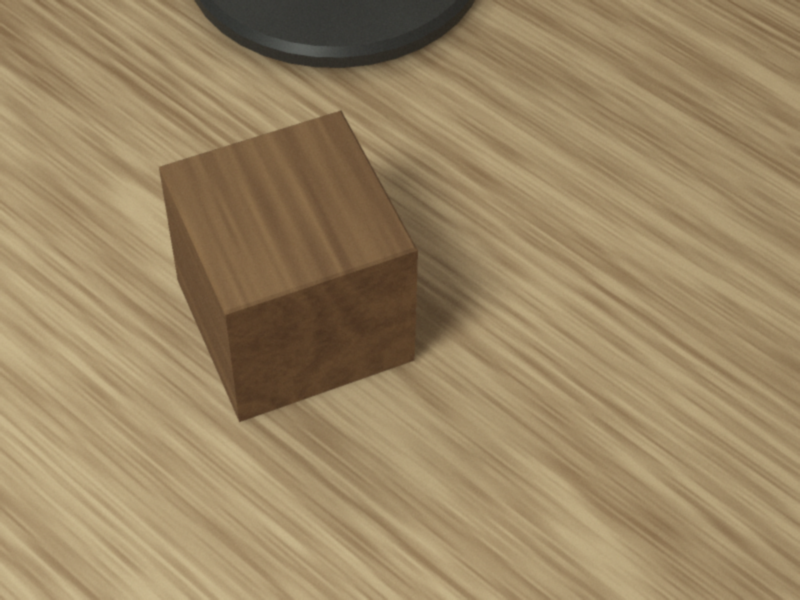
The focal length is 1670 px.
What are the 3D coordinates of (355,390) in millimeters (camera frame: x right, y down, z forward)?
(-10, 21, 386)

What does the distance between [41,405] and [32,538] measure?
0.112 feet

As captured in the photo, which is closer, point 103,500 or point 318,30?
point 103,500

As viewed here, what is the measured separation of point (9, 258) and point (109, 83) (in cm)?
6.1

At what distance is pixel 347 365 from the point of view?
14.94 inches

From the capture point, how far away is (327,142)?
0.372 metres

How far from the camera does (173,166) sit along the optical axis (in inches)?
14.48

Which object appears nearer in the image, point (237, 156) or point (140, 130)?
point (237, 156)

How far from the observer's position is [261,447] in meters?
0.377

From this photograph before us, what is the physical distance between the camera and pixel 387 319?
1.219ft

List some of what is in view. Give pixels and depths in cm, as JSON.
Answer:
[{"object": "cube", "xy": [292, 263], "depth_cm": 35.2}]

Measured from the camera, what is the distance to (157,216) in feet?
1.362

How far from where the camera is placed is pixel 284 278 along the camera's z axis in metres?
0.350

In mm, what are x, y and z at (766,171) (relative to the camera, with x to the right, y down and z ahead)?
(94, -33, 426)

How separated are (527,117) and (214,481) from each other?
0.434ft

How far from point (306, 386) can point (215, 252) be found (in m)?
0.043

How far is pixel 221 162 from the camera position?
1.209 ft

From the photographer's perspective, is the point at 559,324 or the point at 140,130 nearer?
the point at 559,324
